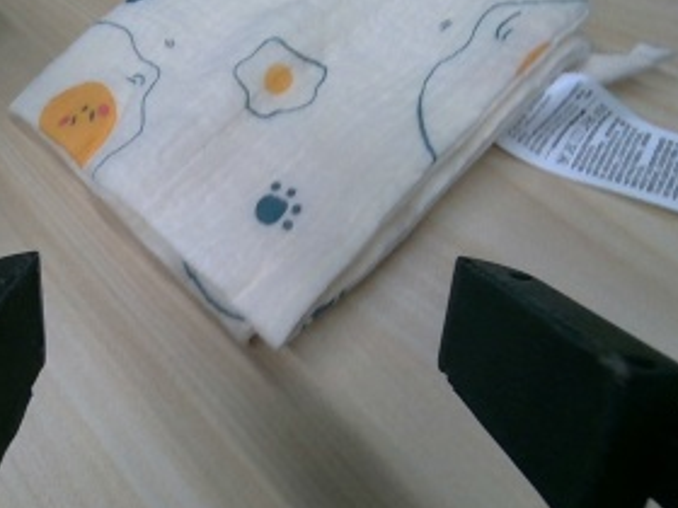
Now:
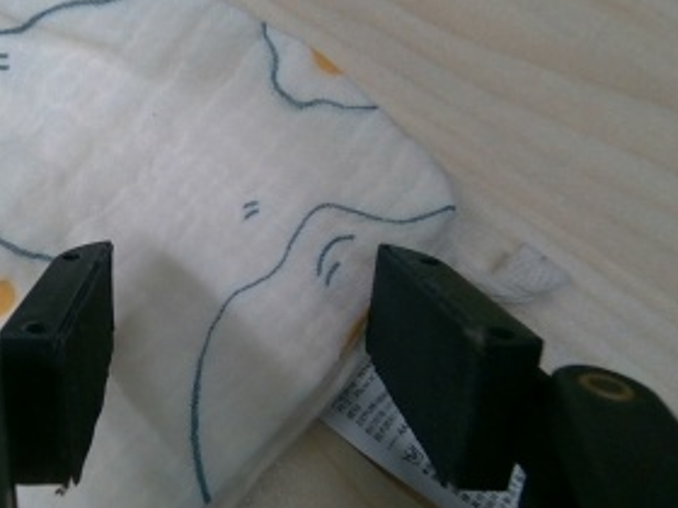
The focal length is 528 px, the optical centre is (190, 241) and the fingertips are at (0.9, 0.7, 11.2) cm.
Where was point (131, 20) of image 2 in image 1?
out of view
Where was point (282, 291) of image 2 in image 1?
[471, 51]
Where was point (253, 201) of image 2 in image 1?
[446, 20]
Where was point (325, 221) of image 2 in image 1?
[498, 12]
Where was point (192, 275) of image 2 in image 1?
[407, 64]
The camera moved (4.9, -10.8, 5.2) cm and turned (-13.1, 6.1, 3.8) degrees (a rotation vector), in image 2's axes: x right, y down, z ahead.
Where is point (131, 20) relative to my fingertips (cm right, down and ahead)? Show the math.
Match in image 1: out of view, so can't triangulate
Depth ≈ 11.6 cm
Right of the camera = (x − centre x) × depth / focal length = (131 − 190) × 11.6 / 528 = -1.3 cm
Down from the camera = (y − centre y) × depth / focal length = (20 − 241) × 11.6 / 528 = -4.9 cm
From the fingertips = (right, down, depth) − fingertips = (-1.3, -4.9, 11.6) − (0.9, 0.7, 11.2) = (-2.2, -5.6, 0.4) cm
Between the fingers? no
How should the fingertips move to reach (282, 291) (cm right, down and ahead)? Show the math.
Match in image 1: (471, 51)
Lens distortion: small
Corrected for the turn = (471, 51) rotated by (13.1, -6.1, -3.8) degrees = (413, -104)
Shift in y = -104 − 291 = -395 px
Pixels from centre = -104 − 241 = -345 px
Depth = (focal length × move down − pixels from centre × move ahead) / shift = (528 × (-10.8) − (-345) × 5.2) / (-395) = (-5702.4 − (-1794)) / (-395) = -3908.4 / (-395) = 9.9 cm
Right of the camera = (x − centre x) × depth / focal length = (282 − 190) × 9.9 / 528 = 1.7 cm
Down from the camera = (y − centre y) × depth / focal length = (291 − 241) × 9.9 / 528 = 0.9 cm
From the fingertips = (right, down, depth) − fingertips = (1.7, 0.9, 9.9) − (0.9, 0.7, 11.2) = (0.8, 0.2, -1.3) cm
Between the fingers? yes
